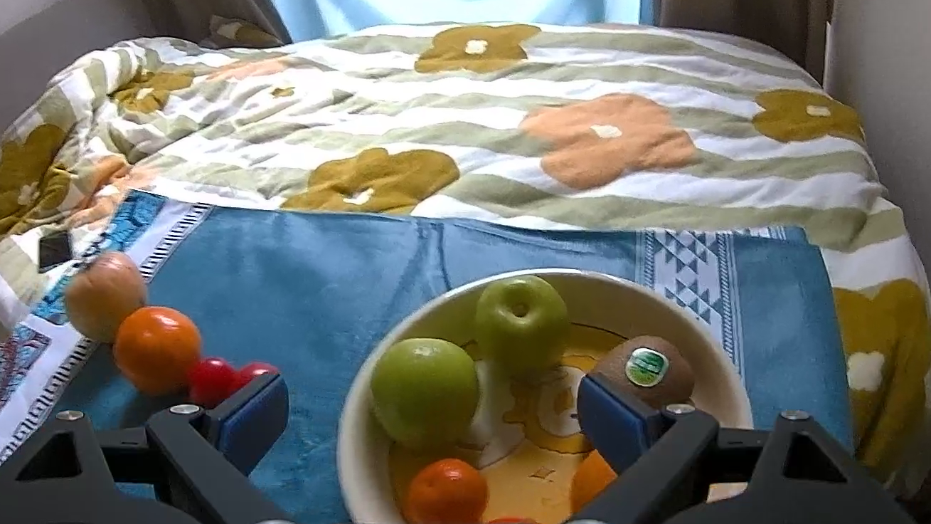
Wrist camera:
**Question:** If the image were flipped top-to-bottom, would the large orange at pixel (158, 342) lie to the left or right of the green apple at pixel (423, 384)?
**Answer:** Left

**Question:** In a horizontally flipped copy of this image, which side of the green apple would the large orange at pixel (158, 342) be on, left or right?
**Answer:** Right

